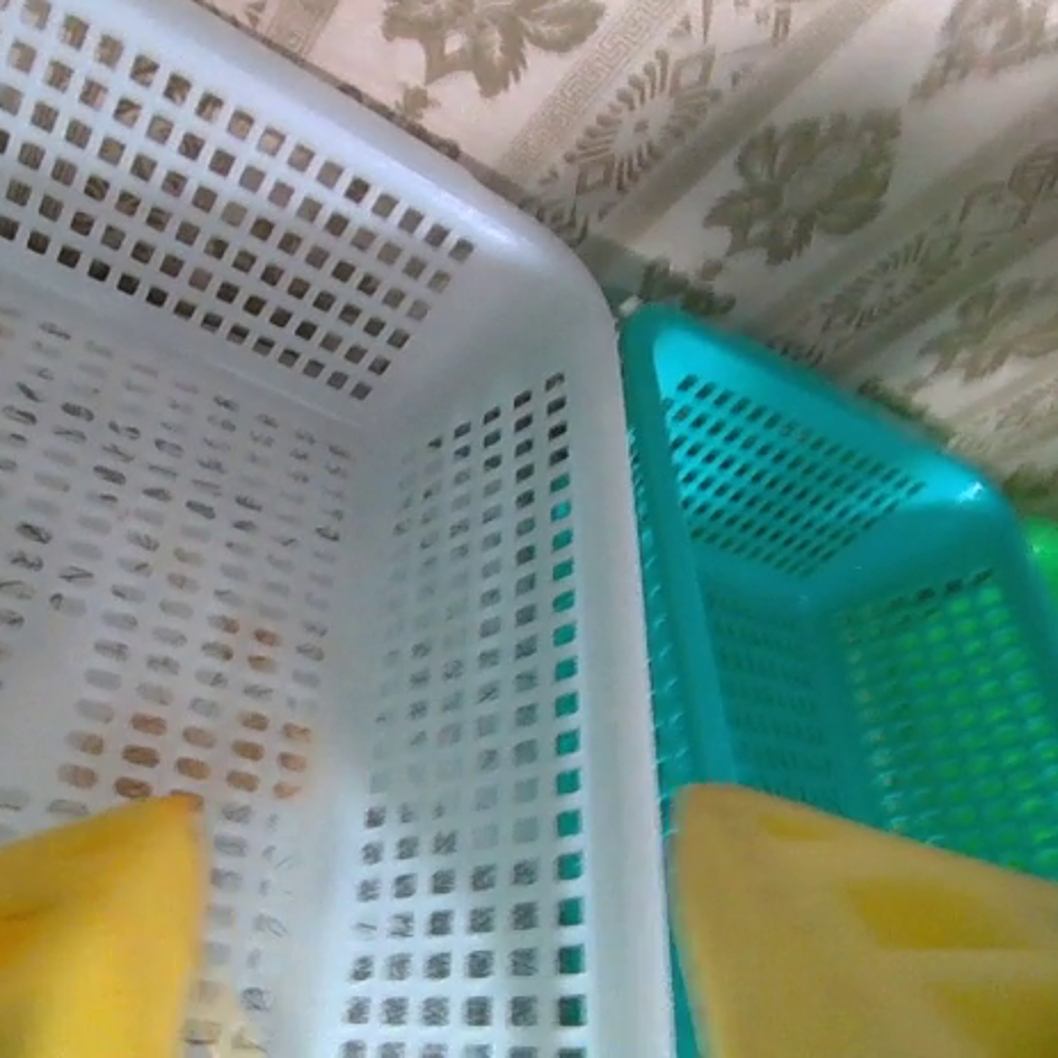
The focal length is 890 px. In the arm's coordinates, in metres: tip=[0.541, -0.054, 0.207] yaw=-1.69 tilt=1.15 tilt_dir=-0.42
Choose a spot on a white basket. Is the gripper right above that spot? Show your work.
White basket: at (156, 439)
Where the gripper would land: (44, 997)
Gap right in the picture ~ -0.002 m
Gap up in the picture ~ 0.169 m
Picture right, in the arm's axes = (cos(yaw), sin(yaw)) = (cos(-1.69), sin(-1.69)) = (-0.119, -0.993)
Picture up, in the arm's axes = (-sin(yaw), cos(yaw)) = (0.993, -0.119)
Move = gap right * picture right + gap up * picture up = -0.002 * (-0.119, -0.993) + 0.169 * (0.993, -0.119) = (0.168, -0.018) m
Goal = tip + move = (0.541, -0.054) + (0.168, -0.018) = (0.709, -0.072) m
Distance to move = sqrt(0.168**2 + (-0.018)**2) = 0.169 m
Lined up (within 0.02 m)? 0.169 >= 0.02, so no
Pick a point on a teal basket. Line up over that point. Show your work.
Teal basket: at (858, 645)
Where the gripper would land: (44, 997)
Gap right in the picture ~ 0.363 m
Gap up in the picture ~ 0.177 m
Picture right, in the arm's axes = (cos(yaw), sin(yaw)) = (cos(-1.69), sin(-1.69)) = (-0.119, -0.993)
Picture up, in the arm's axes = (-sin(yaw), cos(yaw)) = (0.993, -0.119)
Move = gap right * picture right + gap up * picture up = 0.363 * (-0.119, -0.993) + 0.177 * (0.993, -0.119) = (0.133, -0.382) m
Goal = tip + move = (0.541, -0.054) + (0.133, -0.382) = (0.674, -0.436) m
Distance to move = sqrt(0.133**2 + (-0.382)**2) = 0.404 m
Lined up to begin with (within 0.02 m)? 0.404 >= 0.02, so no
